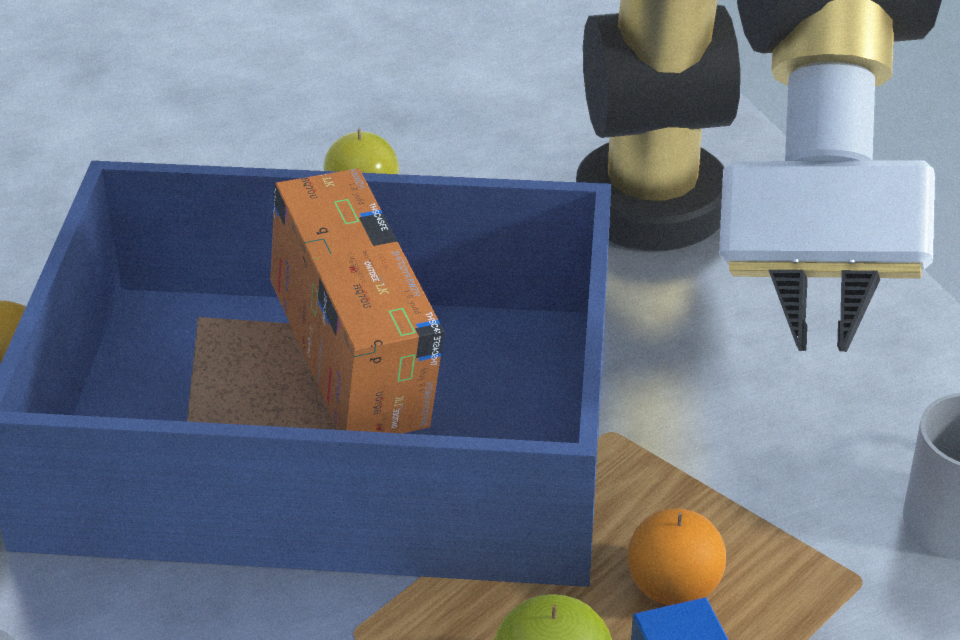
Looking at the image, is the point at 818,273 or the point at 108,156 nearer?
the point at 818,273

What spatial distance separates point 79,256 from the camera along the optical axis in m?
1.366

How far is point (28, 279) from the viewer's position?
4.933ft

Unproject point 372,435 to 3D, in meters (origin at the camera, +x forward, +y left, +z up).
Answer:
(1.178, 0.069, -0.074)

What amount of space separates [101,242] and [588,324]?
1.324 feet

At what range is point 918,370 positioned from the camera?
1.409m

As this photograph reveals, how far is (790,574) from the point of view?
124.5 cm

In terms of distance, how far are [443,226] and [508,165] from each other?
0.224 metres

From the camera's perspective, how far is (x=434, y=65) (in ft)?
5.770

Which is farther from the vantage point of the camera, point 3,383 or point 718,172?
point 718,172

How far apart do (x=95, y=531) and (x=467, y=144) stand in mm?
564

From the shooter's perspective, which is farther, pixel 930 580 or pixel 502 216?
pixel 502 216

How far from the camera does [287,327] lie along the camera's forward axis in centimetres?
128.6

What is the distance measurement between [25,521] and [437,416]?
307 mm

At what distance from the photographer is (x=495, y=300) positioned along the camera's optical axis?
4.790 feet

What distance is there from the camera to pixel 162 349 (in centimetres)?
142.8

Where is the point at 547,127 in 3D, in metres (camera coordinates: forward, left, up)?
(1.674, -0.061, 0.175)

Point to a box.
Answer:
(354,304)
